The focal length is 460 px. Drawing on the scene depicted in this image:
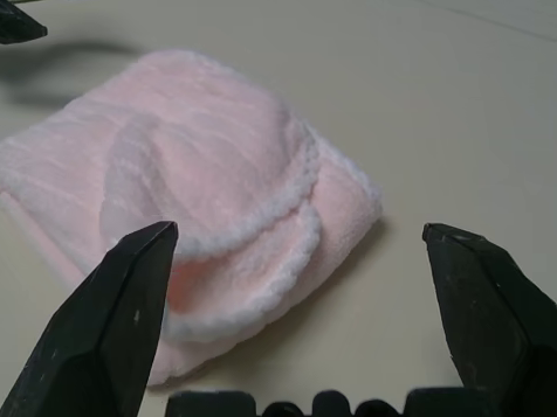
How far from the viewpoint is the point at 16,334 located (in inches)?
6.95

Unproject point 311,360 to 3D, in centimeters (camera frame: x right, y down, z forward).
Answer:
(1.2, 5.6, 17.3)

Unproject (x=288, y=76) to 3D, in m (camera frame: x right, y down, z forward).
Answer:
(0.007, -0.092, 0.322)

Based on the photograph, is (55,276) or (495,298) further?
(55,276)

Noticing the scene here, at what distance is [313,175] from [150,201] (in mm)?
72

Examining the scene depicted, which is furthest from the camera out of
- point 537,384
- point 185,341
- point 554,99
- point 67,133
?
point 554,99

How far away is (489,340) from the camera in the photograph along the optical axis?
0.090 meters

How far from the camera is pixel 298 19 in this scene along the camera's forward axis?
1.290 feet

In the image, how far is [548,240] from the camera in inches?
8.73

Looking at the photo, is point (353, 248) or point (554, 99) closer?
point (353, 248)

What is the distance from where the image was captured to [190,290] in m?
0.161

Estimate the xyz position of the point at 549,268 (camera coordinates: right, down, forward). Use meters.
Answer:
(0.119, 0.026, 0.210)

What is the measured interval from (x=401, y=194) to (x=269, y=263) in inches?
3.79

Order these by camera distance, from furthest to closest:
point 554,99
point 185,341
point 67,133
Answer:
point 554,99
point 67,133
point 185,341

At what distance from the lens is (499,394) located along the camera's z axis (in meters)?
0.086

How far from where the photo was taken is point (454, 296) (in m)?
0.106

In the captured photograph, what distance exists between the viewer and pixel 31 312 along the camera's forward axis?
184mm

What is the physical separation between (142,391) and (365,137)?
20.9cm

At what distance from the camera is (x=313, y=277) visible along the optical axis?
0.612 ft

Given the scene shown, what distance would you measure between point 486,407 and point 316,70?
0.293m

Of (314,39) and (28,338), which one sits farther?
(314,39)

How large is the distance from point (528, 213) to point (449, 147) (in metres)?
0.057

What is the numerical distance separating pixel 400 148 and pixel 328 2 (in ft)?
0.716
